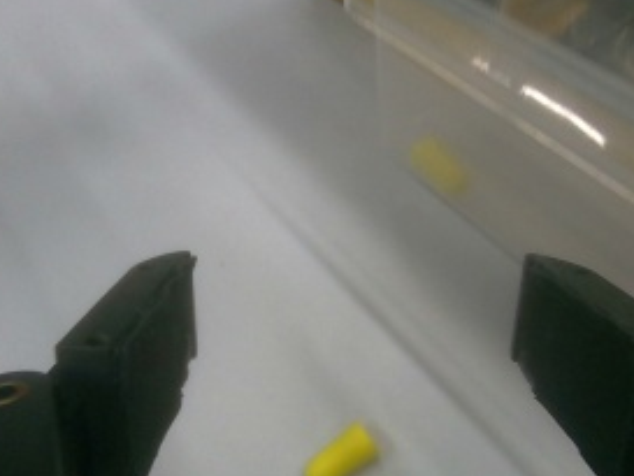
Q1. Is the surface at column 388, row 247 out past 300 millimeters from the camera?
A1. no

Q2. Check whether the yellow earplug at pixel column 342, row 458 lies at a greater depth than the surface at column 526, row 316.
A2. yes

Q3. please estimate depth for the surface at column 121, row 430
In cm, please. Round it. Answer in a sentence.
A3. From the viewpoint of this photo, the surface at column 121, row 430 is 7 centimeters away.

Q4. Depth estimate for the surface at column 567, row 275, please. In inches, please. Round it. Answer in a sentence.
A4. Seen from the camera, the surface at column 567, row 275 lies at a depth of 4 inches.

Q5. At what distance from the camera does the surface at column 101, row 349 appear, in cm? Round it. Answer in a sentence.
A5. Measured from the camera, the surface at column 101, row 349 is 6 centimeters away.

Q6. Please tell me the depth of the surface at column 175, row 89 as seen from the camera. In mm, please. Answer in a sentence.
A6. Looking through the camera, the surface at column 175, row 89 is about 272 millimeters away.

